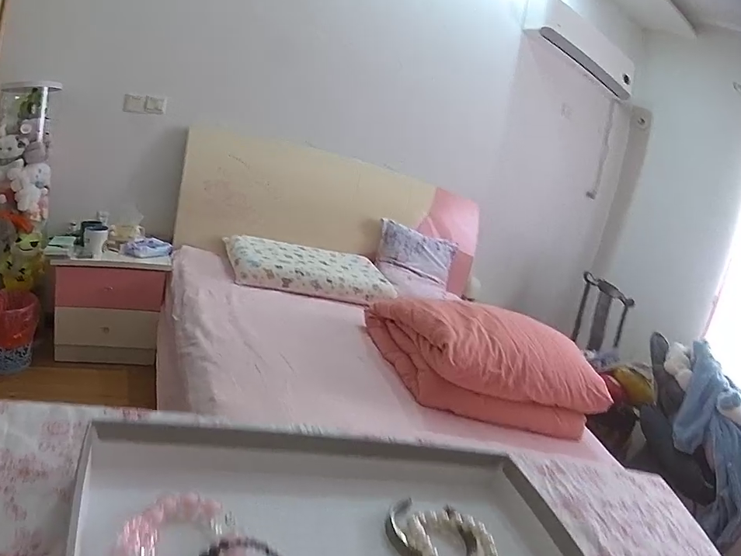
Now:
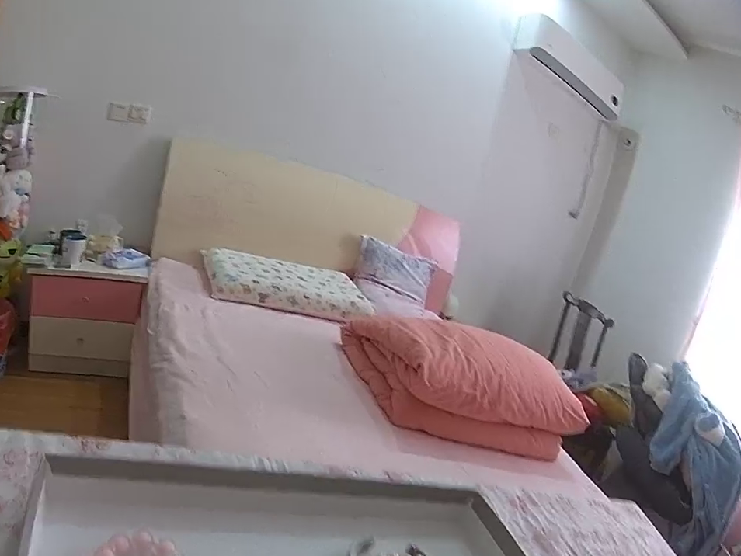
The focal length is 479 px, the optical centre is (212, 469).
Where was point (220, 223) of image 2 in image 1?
[240, 210]
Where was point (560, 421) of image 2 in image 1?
[584, 400]
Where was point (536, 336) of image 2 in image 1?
[558, 317]
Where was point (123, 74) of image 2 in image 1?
[137, 65]
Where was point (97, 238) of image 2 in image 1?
[118, 228]
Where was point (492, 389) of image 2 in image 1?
[517, 368]
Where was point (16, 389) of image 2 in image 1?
[43, 379]
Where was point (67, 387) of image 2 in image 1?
[93, 376]
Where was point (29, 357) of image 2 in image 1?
[55, 348]
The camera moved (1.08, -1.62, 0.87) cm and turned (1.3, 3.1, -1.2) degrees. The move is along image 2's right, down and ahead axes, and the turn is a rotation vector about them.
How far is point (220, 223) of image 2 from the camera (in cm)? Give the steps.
Match in image 1: (240, 210)
Lens distortion: too large to triangulate
Depth by eye ≈ 185.8 cm
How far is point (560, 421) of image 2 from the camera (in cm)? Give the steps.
Match in image 1: (584, 400)
Lens distortion: too large to triangulate
Depth by eye ≈ 114.3 cm
